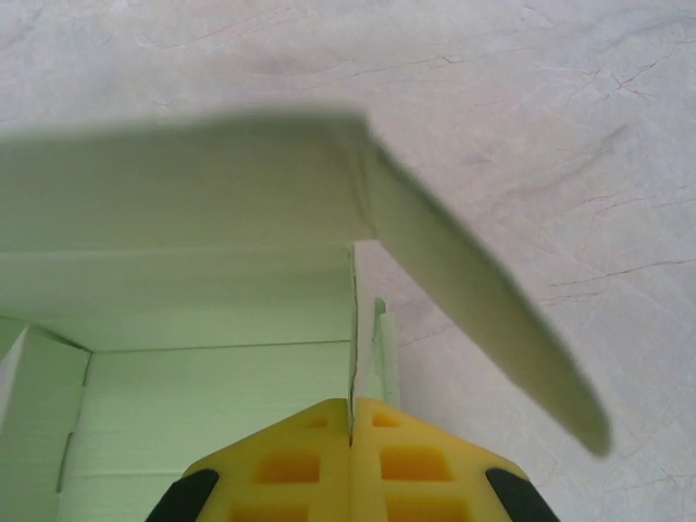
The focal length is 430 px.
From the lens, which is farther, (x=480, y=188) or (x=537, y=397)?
(x=480, y=188)

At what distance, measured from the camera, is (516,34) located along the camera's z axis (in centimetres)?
22.8

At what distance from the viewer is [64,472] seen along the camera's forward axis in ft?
0.626

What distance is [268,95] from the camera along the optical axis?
0.773 ft

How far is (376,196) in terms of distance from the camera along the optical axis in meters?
0.212

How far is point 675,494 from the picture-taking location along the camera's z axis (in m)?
0.166

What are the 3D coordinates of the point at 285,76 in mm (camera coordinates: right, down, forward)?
(-32, -104, 237)

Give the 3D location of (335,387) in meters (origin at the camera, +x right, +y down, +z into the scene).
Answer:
(-0.003, 0.055, 0.189)

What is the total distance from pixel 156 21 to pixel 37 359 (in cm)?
20.5

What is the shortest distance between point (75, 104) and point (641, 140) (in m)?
0.307

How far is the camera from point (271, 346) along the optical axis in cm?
19.7

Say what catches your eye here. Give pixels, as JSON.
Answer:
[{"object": "box", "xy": [195, 306]}]

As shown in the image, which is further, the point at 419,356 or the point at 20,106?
the point at 20,106

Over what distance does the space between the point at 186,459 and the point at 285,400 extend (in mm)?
51

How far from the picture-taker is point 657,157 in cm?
20.1

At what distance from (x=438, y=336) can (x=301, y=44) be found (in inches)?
7.02

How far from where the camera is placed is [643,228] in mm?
194

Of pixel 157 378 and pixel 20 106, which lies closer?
pixel 157 378
